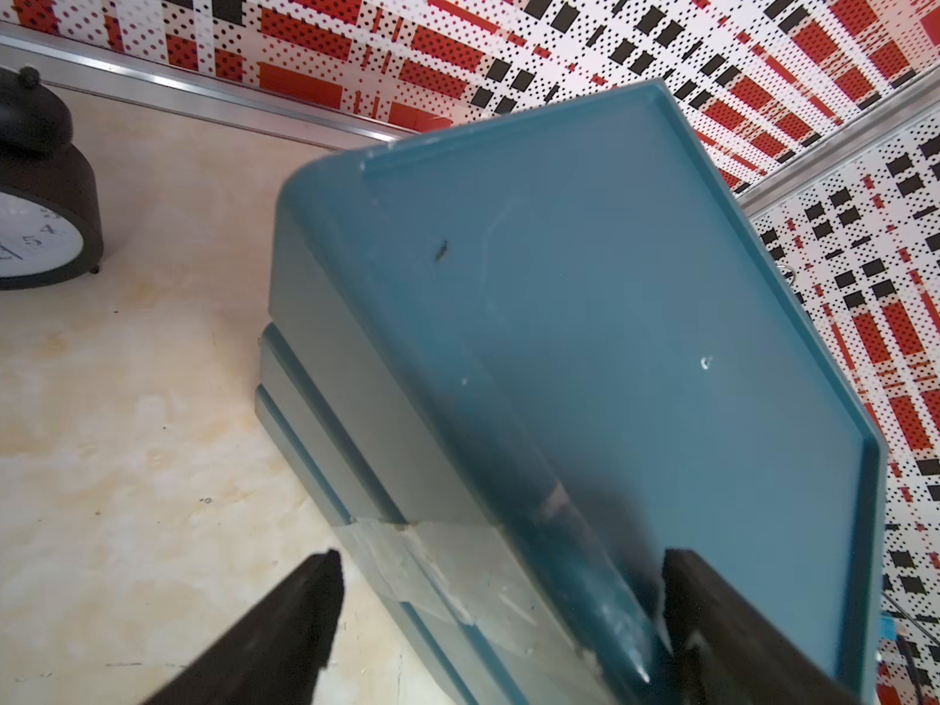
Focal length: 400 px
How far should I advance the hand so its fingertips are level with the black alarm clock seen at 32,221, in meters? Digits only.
0.138
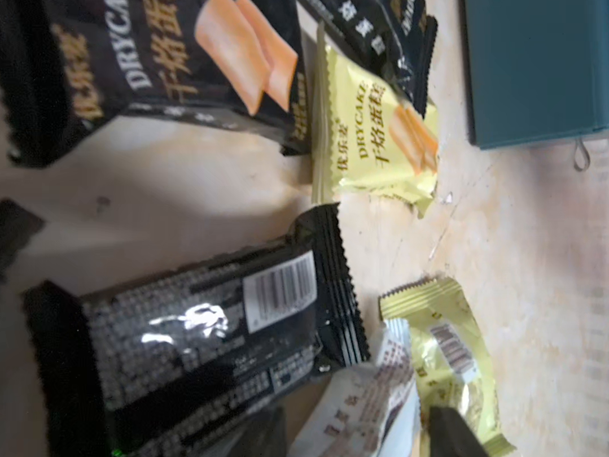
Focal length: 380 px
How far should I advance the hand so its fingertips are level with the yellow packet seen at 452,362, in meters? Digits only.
0.056
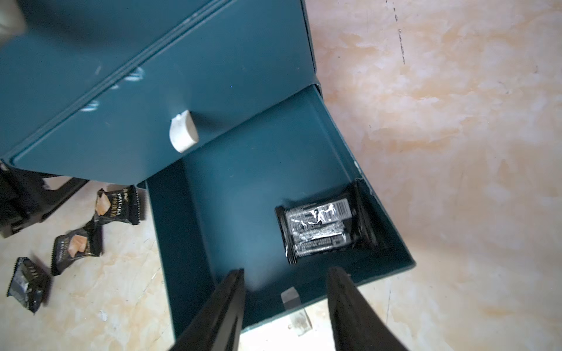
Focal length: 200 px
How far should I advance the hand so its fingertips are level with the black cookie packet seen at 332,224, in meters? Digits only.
0.077
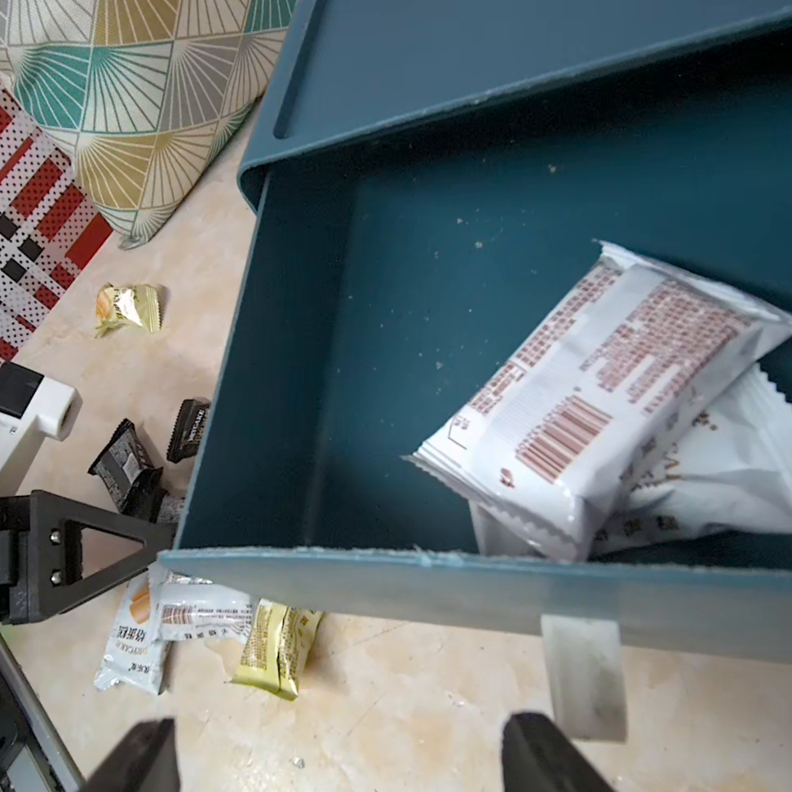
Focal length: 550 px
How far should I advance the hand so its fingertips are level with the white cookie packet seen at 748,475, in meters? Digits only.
0.052
